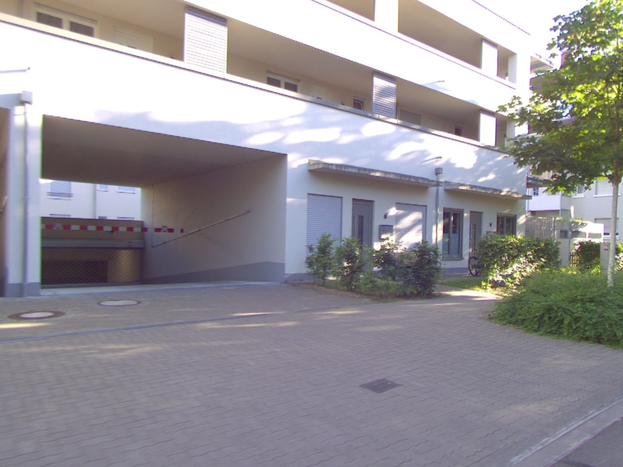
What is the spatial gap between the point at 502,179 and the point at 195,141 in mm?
13775

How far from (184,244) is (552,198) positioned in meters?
28.5

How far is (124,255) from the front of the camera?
27137 millimetres

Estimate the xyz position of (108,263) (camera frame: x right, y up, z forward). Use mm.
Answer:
(-13041, -1841, 30152)

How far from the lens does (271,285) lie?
12.1 m

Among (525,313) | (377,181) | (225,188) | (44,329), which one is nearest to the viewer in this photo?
(44,329)

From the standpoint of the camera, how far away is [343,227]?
14440 mm

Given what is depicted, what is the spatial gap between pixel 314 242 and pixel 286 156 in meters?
2.58

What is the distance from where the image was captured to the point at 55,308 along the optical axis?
26.5ft

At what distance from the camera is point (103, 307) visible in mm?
8253

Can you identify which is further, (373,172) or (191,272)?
(191,272)

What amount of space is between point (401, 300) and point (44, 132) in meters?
9.66

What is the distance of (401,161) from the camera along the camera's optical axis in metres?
15.9

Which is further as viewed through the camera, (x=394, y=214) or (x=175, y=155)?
(x=394, y=214)

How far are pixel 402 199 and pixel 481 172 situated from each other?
197 inches

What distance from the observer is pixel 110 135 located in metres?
11.9

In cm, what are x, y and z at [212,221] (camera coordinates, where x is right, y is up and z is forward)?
(-369, 41, 1731)

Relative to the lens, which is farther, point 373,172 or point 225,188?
point 225,188

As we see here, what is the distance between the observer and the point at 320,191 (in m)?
13.9

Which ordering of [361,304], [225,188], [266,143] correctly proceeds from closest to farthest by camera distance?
[361,304]
[266,143]
[225,188]

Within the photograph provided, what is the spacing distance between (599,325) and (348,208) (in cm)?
868

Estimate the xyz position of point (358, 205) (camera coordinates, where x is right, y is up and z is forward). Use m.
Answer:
(1.55, 0.89, 14.96)

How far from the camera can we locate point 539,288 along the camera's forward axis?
8.27m
